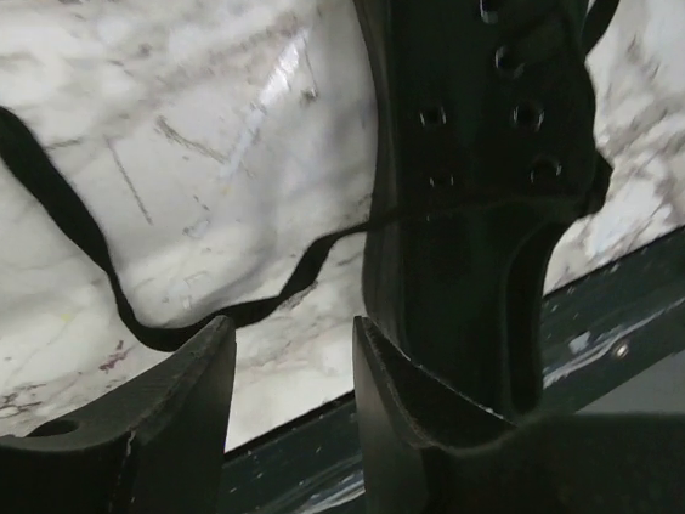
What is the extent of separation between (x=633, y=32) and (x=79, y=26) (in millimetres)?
229

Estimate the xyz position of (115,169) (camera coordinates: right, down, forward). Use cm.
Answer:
(-7.1, -2.7, 16.0)

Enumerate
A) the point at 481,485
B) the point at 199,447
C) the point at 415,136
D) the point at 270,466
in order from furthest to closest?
the point at 270,466
the point at 415,136
the point at 199,447
the point at 481,485

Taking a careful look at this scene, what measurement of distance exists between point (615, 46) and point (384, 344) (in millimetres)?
200

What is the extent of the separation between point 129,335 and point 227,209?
5.9cm

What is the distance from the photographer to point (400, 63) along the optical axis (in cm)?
15.6

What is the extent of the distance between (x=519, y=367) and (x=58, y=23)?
187mm

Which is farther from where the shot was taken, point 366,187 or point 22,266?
point 366,187

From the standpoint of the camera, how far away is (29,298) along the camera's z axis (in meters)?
0.165

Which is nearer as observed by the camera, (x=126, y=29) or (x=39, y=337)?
(x=126, y=29)

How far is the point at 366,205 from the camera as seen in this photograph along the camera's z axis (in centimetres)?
21.4

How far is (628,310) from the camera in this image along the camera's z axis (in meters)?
0.358

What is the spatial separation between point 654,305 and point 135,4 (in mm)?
369

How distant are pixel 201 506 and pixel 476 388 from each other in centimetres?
13.8

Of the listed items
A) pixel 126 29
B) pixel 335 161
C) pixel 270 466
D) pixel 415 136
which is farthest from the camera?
pixel 270 466

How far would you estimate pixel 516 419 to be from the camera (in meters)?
0.207

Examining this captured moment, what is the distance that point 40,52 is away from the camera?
137 millimetres

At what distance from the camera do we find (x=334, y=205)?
0.206 m

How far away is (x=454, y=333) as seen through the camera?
0.202 m

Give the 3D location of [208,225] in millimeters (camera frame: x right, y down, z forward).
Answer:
(-47, -11, 184)

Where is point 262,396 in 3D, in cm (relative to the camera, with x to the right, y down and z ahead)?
(-3.6, 6.3, 23.5)

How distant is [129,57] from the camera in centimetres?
14.8
